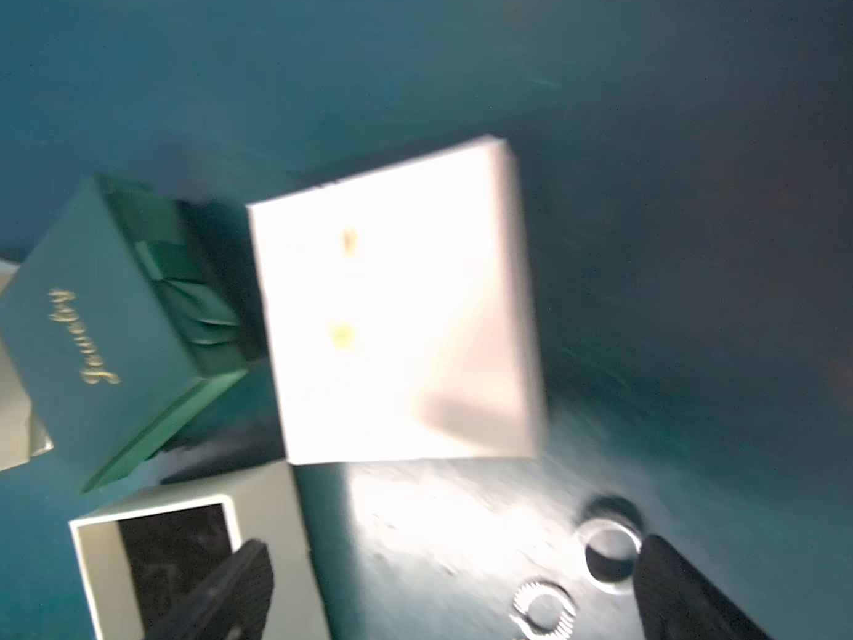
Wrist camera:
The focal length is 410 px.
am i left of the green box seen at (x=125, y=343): No
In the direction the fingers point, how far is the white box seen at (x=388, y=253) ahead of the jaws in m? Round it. 0.06 m
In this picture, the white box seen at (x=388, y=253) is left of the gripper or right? Left
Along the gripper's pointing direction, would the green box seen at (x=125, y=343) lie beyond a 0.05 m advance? Yes
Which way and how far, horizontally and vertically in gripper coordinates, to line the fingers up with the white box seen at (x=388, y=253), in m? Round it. Left by 0.02 m, up by 0.05 m
